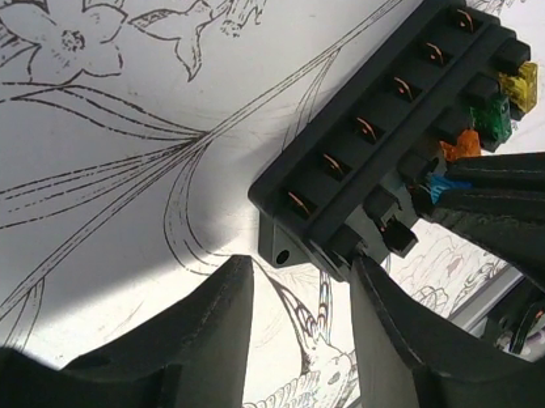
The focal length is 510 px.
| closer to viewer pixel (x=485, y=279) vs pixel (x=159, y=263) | Pixel (x=159, y=263) |
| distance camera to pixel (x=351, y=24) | 15 cm |
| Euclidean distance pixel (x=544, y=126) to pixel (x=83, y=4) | 25 cm |
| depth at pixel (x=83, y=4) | 10 cm |
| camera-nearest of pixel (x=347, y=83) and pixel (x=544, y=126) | Pixel (x=347, y=83) |
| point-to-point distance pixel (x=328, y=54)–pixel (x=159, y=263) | 8 cm |
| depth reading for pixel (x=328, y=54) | 15 cm |
